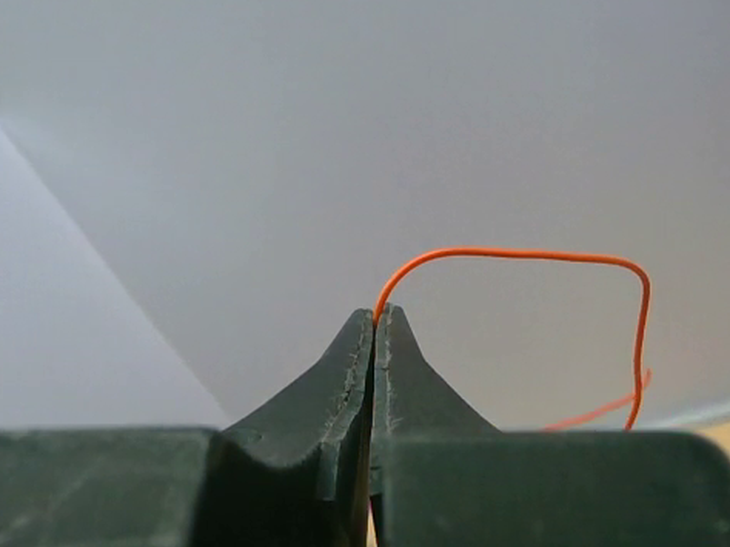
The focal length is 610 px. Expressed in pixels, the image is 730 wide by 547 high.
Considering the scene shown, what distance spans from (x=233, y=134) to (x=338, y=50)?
0.699 feet

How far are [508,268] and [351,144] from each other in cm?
26.8

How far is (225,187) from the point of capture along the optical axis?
923 mm

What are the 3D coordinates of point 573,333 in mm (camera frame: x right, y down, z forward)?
(285, 81, 818)

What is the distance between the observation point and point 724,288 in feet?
2.32

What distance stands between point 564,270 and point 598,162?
153 millimetres

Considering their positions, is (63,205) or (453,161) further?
(63,205)

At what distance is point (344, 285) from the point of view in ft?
3.06

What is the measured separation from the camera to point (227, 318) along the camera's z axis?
1061 millimetres

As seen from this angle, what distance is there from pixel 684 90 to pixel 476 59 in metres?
0.23

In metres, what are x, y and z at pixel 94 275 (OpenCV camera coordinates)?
(-0.466, 0.001, 1.078)

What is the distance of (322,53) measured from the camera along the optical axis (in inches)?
29.70

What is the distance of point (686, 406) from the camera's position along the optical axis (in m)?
0.80

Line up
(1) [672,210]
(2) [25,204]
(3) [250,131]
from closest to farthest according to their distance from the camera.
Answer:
(1) [672,210] < (3) [250,131] < (2) [25,204]

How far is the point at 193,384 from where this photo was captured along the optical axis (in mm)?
1145

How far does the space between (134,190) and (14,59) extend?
270 millimetres

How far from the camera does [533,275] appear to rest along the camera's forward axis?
0.80 meters

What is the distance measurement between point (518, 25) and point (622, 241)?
288mm

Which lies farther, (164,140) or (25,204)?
(25,204)

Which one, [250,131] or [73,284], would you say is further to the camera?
[73,284]

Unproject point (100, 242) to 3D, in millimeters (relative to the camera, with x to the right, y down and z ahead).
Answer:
(-462, -55, 1090)

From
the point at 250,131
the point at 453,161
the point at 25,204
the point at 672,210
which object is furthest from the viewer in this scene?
the point at 25,204

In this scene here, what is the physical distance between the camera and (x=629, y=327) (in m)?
0.78
